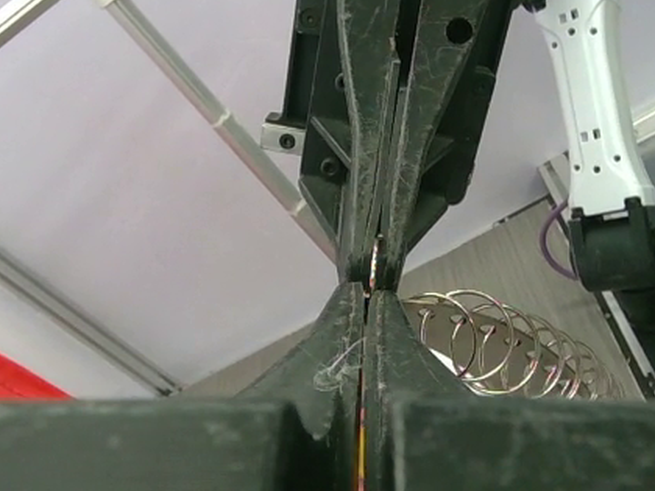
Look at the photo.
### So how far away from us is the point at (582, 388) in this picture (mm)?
564

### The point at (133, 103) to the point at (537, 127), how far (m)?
0.52

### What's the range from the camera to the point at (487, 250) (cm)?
78

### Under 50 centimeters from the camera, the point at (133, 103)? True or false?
false

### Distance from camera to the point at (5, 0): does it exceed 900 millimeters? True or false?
false

